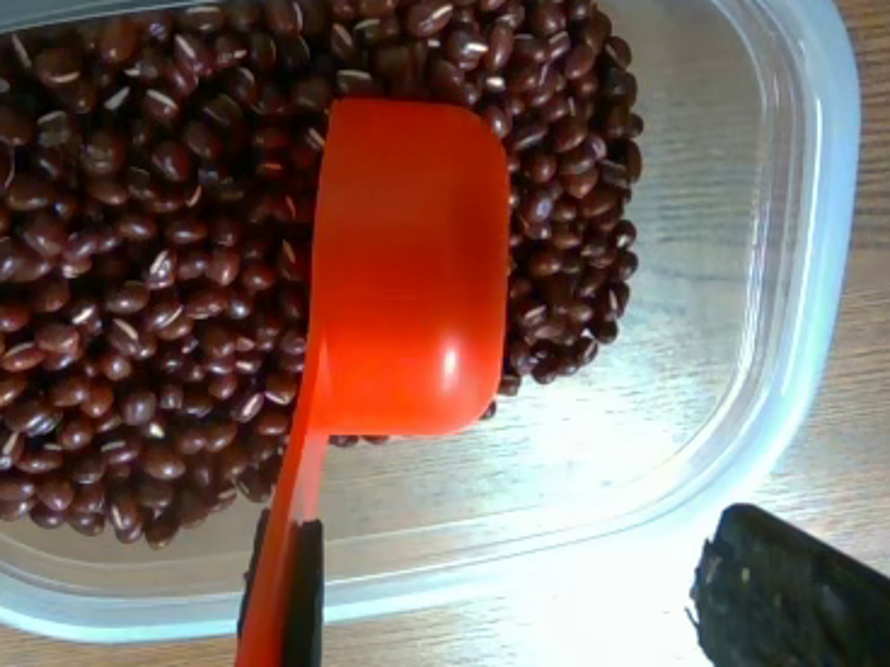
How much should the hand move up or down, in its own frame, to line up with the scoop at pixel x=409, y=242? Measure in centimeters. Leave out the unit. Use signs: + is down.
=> -2.3
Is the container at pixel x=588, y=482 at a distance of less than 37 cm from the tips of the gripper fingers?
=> yes
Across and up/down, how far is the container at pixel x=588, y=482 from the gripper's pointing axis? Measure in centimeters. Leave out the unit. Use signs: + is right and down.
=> [7.4, 8.7]
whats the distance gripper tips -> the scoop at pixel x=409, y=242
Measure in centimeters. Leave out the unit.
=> 4.4
